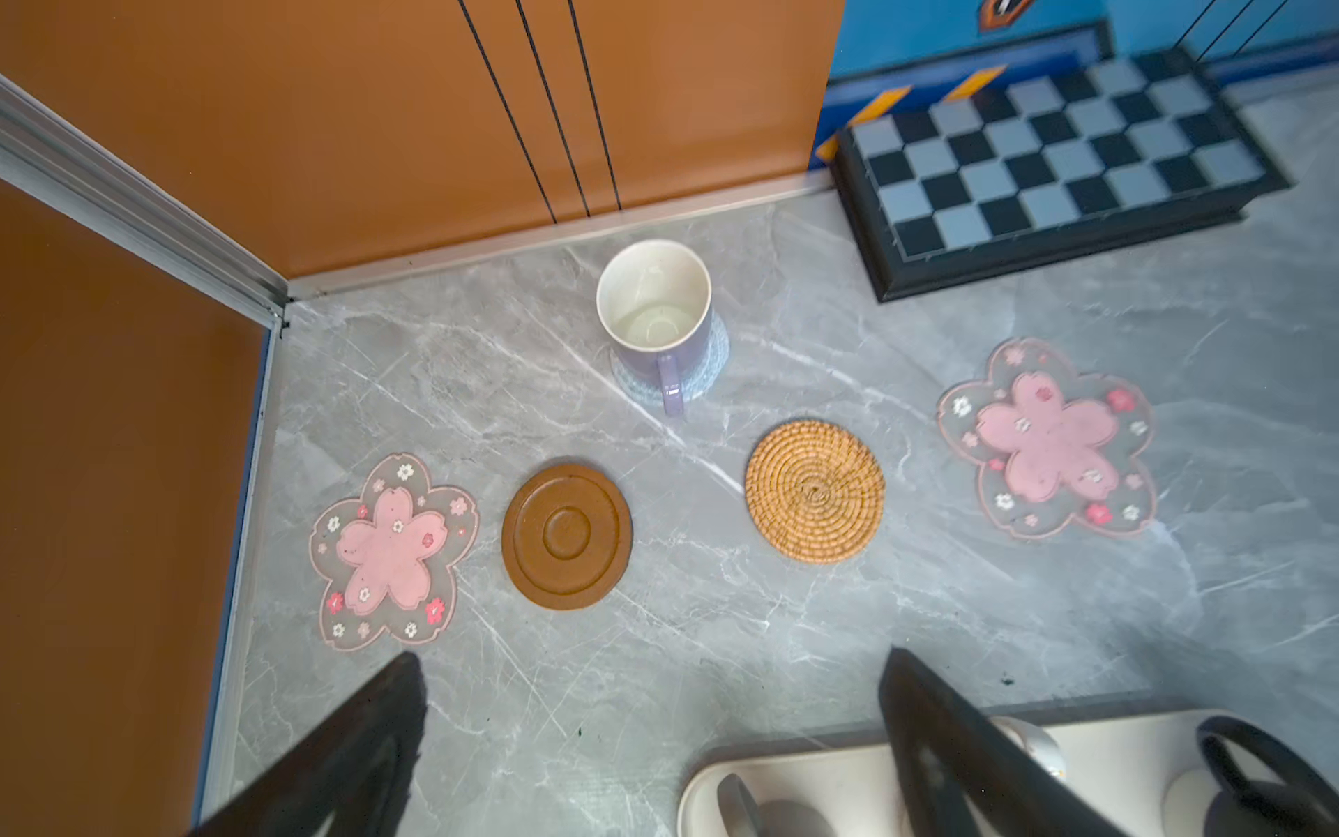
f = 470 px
Side to side, the width of the knitted coaster at <816, 478> is about 10.7 centimeters.
From where the picture was taken, the lavender mug at <653, 294> is about 40.2 centimeters away.
Straight-line distance, the chequered board at <1118, 137> to the knitted coaster at <816, 478>: 37.9 centimeters.
